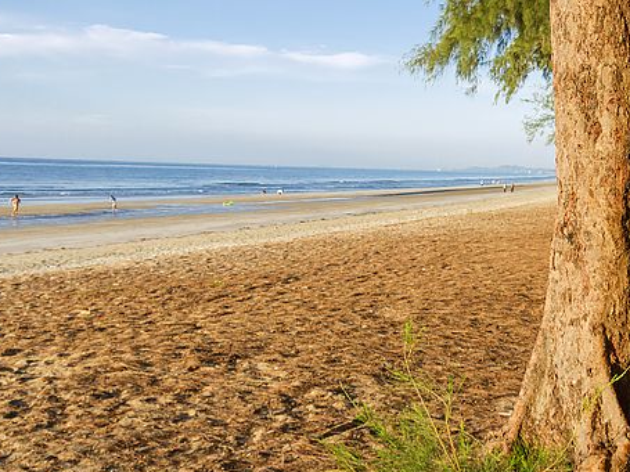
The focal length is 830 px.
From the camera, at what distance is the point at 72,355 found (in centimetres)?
678

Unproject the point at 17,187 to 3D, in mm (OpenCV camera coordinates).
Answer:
(-20814, -3372, 59562)

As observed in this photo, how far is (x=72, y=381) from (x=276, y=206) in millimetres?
33619

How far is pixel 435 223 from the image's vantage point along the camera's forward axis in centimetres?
2423

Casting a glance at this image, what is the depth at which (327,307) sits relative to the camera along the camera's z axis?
874 cm

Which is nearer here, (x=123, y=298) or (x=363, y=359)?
(x=363, y=359)

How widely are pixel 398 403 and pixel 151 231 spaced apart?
20.4 m

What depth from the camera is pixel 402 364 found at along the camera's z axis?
6.18 metres

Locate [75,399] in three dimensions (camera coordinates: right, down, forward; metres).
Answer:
(-1.56, 1.07, 5.49)

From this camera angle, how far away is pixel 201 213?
34708 mm

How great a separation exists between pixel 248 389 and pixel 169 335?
2.05m

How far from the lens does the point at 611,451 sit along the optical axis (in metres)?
2.82

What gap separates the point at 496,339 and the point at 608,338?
14.0 ft

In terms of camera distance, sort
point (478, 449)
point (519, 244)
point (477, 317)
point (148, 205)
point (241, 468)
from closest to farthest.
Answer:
point (478, 449)
point (241, 468)
point (477, 317)
point (519, 244)
point (148, 205)

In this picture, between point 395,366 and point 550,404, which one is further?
point 395,366

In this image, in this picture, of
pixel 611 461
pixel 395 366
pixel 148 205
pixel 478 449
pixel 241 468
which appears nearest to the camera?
pixel 611 461

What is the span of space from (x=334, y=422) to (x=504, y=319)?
11.7 feet

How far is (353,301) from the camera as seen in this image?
9.18 metres

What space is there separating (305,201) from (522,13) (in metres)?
33.9

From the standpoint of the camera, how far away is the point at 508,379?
583cm

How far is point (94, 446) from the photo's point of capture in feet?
14.9

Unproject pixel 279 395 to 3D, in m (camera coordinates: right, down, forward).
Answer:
(-0.24, 1.06, 5.50)

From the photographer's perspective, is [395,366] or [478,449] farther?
[395,366]
